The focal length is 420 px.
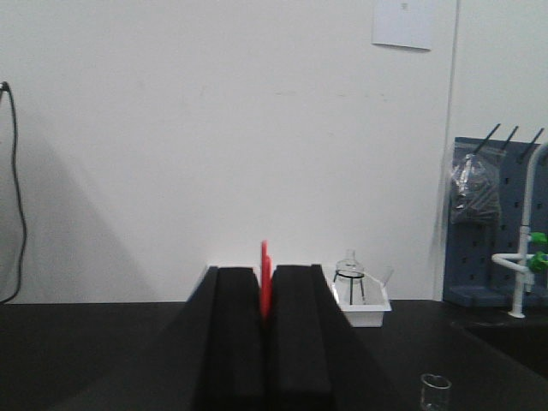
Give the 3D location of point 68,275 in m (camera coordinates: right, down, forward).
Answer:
(-0.527, 0.235, 1.147)

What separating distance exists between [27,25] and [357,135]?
948mm

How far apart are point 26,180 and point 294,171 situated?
0.73m

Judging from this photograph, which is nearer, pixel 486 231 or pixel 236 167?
pixel 236 167

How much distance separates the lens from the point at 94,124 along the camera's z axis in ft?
3.70

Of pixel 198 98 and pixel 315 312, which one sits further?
pixel 198 98

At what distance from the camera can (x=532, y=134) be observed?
1442 millimetres

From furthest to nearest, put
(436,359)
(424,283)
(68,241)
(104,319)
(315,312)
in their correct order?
(424,283) > (68,241) > (104,319) > (436,359) > (315,312)

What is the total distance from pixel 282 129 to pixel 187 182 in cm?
31.8

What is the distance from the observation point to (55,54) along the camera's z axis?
1.09m

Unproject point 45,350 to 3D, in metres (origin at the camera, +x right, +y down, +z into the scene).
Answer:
(-0.459, 0.342, 0.894)

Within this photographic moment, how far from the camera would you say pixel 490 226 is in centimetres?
134.9

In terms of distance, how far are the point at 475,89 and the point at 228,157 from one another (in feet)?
2.76

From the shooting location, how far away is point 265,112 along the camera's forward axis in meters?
1.23

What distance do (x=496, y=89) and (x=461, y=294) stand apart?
26.69 inches

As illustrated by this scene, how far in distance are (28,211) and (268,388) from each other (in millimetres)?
1205

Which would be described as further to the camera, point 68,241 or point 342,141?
point 342,141

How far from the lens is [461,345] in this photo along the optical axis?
3.478ft

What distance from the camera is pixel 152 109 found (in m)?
1.16

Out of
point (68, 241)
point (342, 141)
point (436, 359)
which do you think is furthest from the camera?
point (342, 141)

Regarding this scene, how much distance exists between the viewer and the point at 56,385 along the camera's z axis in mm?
769

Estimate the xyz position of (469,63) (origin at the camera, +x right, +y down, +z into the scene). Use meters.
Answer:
(0.660, -0.401, 1.366)

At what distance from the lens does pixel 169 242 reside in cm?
120.1
